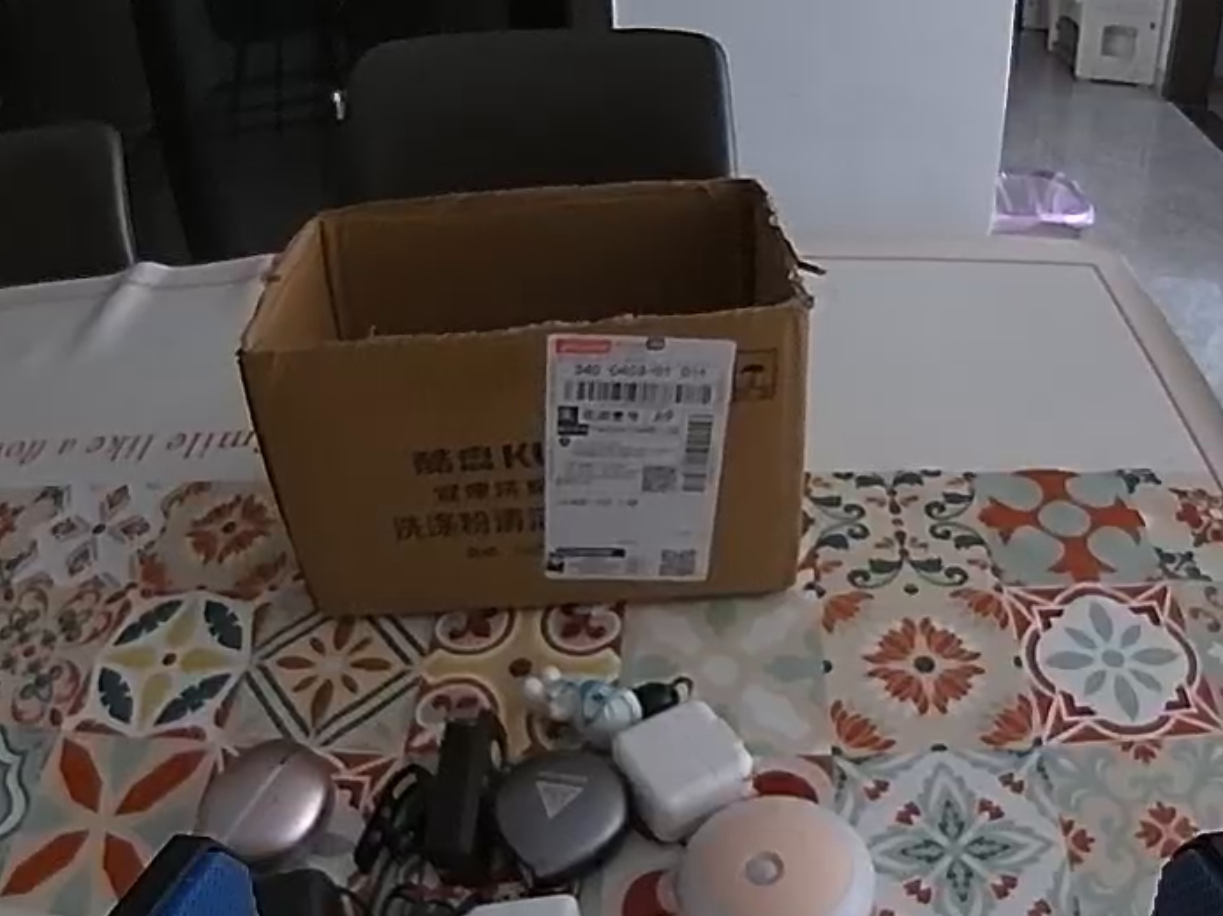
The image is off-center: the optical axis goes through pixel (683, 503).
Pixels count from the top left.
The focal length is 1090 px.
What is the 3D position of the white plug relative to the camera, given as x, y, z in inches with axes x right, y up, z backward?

(-0.3, -3.6, -16.0)

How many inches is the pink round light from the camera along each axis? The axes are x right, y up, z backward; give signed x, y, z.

(1.0, -4.8, -14.4)

